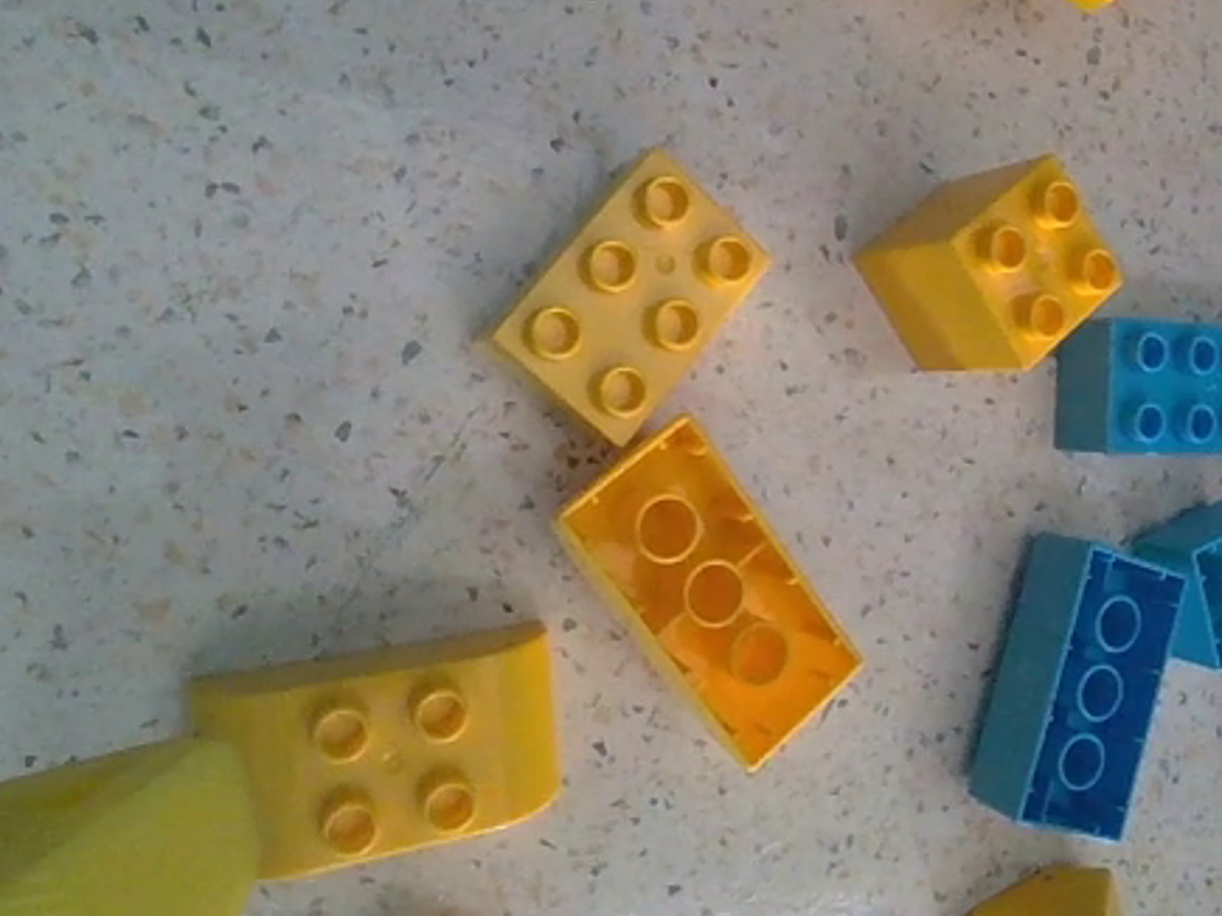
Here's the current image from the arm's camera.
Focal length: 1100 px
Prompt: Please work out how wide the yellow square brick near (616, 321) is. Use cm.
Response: Roughly 3.0 centimetres.

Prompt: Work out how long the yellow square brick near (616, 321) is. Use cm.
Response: Probably 4.8 centimetres.

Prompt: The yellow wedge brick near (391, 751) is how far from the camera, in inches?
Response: It's roughly 7.2 inches from the lens.

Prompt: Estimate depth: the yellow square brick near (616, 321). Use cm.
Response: It's about 19.9 centimetres away.

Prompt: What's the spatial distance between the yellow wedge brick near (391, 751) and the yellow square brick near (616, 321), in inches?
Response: Roughly 3.3 inches in a straight line.

